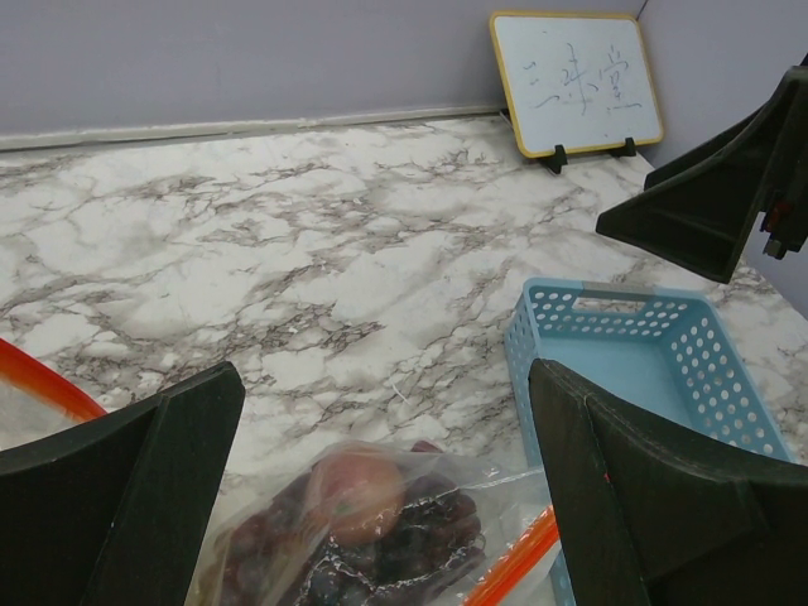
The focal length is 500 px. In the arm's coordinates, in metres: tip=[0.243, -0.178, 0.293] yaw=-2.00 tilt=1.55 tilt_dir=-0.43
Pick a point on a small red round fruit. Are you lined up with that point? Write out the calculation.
Small red round fruit: at (359, 493)
Where the gripper would land, going straight down: (343, 505)
Gap right in the image ≈ 0.007 m
Gap up in the image ≈ 0.008 m
Image right, in the arm's axes = (cos(yaw), sin(yaw)) = (cos(-2.00), sin(-2.00)) = (-0.416, -0.909)
Image up, in the arm's axes = (-sin(yaw), cos(yaw)) = (0.909, -0.416)
Move = gap right × image right + gap up × image up = 0.007 × (-0.416, -0.909) + 0.008 × (0.909, -0.416) = (0.004, -0.010) m
Goal = tip + move = (0.243, -0.178) + (0.004, -0.010) = (0.247, -0.188) m
Length of the move = √(0.004² + (-0.010)²) = 0.011 m
Lined up (within 0.02 m)? 0.011 < 0.02, so yes
